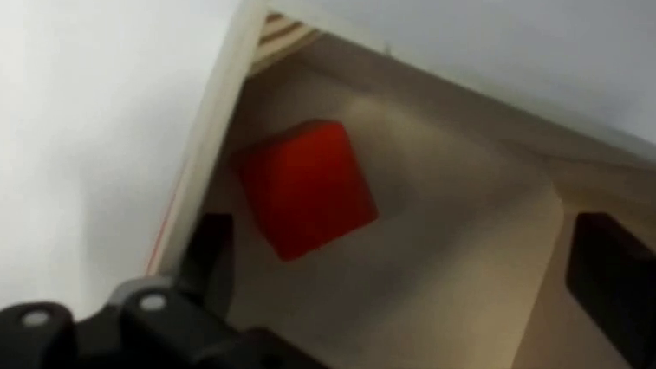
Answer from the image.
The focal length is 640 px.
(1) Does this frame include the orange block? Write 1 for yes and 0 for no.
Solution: 1
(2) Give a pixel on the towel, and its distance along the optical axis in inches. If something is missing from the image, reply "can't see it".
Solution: can't see it
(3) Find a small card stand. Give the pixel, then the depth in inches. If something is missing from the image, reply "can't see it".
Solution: can't see it
